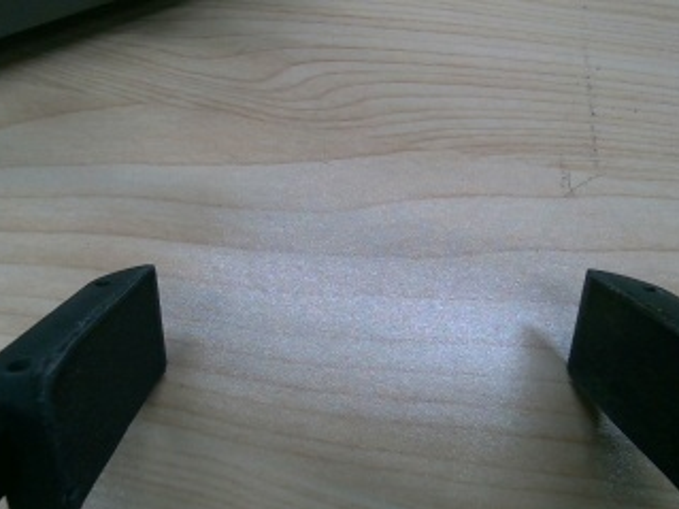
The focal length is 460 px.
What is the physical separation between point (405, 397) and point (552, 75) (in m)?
0.080

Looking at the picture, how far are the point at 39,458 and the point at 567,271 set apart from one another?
0.080 meters

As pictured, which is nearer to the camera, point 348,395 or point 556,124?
point 348,395

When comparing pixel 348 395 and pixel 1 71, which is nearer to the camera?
pixel 348 395

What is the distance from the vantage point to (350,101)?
98 millimetres

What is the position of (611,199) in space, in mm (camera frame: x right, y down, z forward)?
(52, -11, 89)

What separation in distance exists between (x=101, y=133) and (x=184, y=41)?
0.101 feet

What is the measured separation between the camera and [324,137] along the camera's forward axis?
0.093m

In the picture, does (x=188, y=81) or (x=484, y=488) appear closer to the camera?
(x=484, y=488)

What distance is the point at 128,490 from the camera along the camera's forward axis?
62 millimetres

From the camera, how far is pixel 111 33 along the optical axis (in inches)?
4.15

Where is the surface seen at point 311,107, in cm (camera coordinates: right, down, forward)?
(-0.6, -3.1, 9.7)

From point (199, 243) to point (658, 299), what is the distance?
6.8 cm

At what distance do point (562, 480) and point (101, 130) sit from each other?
0.331 feet

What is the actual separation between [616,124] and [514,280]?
0.046 m

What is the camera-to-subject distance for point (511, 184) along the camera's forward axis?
0.090 metres

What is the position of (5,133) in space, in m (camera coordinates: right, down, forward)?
(-0.067, -0.024, 0.090)

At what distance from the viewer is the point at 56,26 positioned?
106 mm

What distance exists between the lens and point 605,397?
0.061m

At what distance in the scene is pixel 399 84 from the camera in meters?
0.101

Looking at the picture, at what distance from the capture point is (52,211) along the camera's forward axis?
8.2cm
